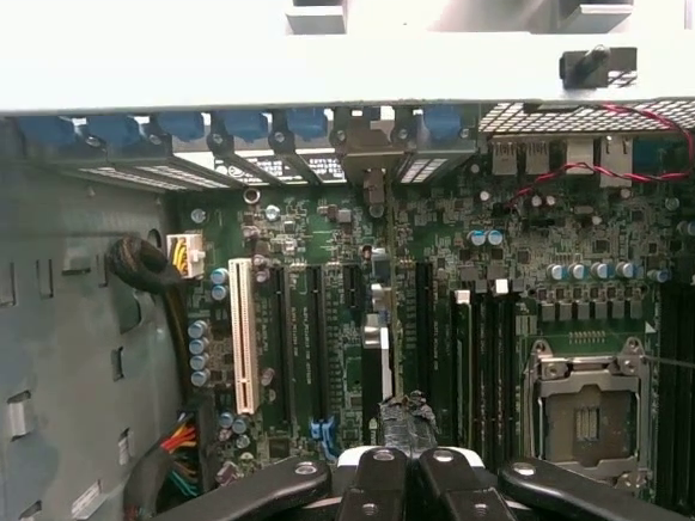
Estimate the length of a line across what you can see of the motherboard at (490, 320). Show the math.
Real size ≈ 27.5 cm
Endpoints: (188, 310), (660, 326)
Size in pixels = √((660 - 188)² + (326 - 310)²) = 472 px
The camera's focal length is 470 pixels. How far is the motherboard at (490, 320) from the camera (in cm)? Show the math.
Depth = focal length · real size / size in pixels = 470 · 27.5 / 472 = 27.4 cm
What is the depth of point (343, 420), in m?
0.275
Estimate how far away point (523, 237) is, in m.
0.269
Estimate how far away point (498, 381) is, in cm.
27.3
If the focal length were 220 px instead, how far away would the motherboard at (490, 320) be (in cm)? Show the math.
Depth = focal length · real size / size in pixels = 220 · 27.5 / 472 = 12.8 cm
